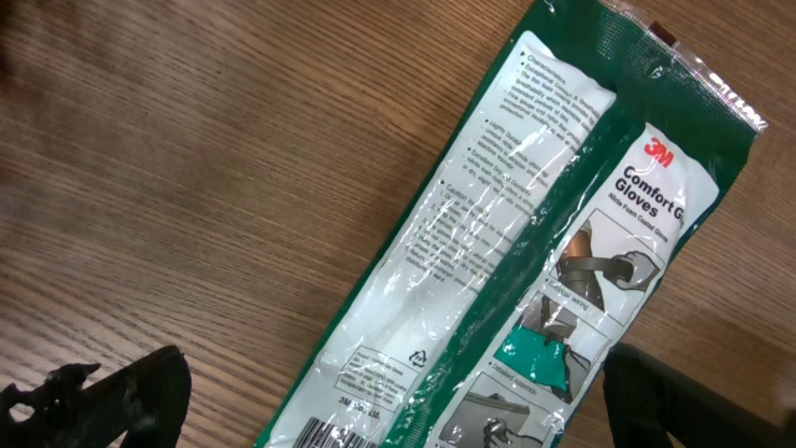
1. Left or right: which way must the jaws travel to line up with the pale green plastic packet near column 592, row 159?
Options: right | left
right
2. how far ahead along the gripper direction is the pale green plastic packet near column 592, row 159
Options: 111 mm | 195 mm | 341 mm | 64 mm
111 mm
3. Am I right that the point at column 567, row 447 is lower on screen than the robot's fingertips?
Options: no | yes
yes
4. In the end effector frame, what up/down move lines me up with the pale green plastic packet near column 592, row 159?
17 mm up
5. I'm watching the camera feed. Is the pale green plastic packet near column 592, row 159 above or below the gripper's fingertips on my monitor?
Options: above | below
above
